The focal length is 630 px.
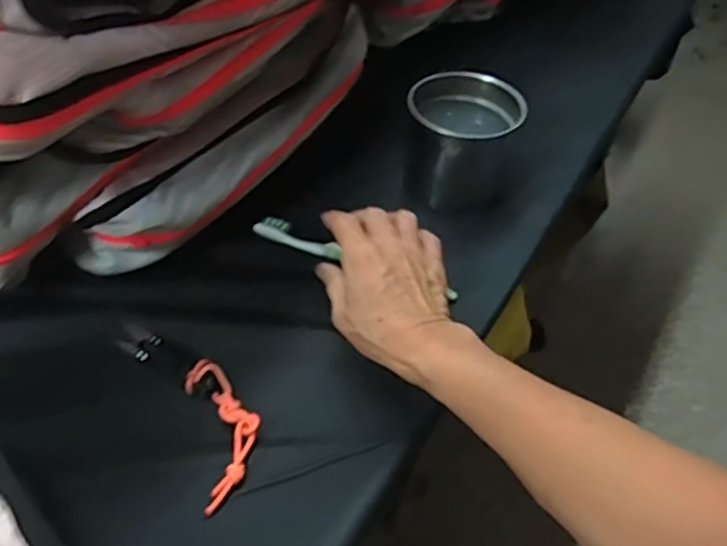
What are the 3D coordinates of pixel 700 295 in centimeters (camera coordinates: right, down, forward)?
(85.6, 5.7, 160.2)

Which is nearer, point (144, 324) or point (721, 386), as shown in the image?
point (144, 324)

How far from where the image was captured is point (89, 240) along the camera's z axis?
49.4 cm

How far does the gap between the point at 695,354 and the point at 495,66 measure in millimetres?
870

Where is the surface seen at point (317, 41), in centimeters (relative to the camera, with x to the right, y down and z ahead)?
(-4.2, -21.1, 57.4)

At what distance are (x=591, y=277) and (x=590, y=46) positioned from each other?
0.649 metres

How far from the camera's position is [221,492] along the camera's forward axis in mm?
400

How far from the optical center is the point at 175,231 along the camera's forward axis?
49.9 cm

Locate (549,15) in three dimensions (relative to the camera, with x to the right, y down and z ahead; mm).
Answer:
(296, -410, 1003)

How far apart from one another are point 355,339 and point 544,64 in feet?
2.515

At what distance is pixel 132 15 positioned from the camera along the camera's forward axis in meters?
0.392

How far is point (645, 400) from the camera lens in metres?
1.371

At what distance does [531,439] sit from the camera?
1.209 ft

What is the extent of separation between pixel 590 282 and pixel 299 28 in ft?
3.766

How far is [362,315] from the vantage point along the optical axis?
1.396 feet

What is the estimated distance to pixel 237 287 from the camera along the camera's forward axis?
0.533 meters

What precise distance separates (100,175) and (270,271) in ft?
0.522

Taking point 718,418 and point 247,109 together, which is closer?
point 247,109

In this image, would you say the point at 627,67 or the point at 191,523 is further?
the point at 627,67

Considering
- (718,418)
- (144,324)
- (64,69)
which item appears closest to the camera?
(64,69)

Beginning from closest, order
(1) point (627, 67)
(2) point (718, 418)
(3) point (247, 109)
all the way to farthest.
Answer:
(3) point (247, 109)
(1) point (627, 67)
(2) point (718, 418)

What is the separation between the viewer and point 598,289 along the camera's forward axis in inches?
59.26

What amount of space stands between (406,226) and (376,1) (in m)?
0.396
